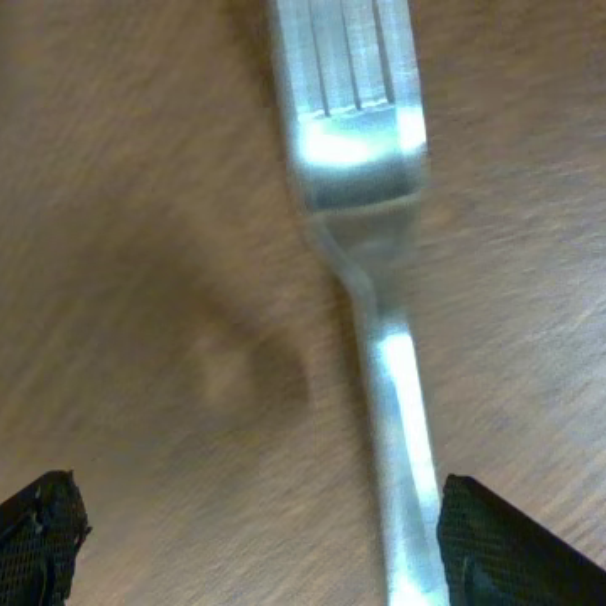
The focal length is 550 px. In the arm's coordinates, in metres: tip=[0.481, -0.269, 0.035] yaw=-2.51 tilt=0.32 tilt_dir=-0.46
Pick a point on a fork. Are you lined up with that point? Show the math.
Fork: at (344, 39)
Going straight down, the gripper lands at: (279, 417)
Gap right in the image: about 0.014 m
Gap up in the image: about 0.087 m
Image right, in the arm's axes = (cos(yaw), sin(yaw)) = (cos(-2.51), sin(-2.51)) = (-0.807, -0.590)
Image up, in the arm's axes = (-sin(yaw), cos(yaw)) = (0.590, -0.807)
Move = gap right * image right + gap up * image up = 0.014 * (-0.807, -0.590) + 0.087 * (0.590, -0.807) = (0.040, -0.078) m
Goal = tip + move = (0.481, -0.269) + (0.040, -0.078) = (0.521, -0.347) m
Distance to move = sqrt(0.040^2 + (-0.078)^2) = 0.088 m
Lined up (within 0.02 m)? 0.088 >= 0.02, so no
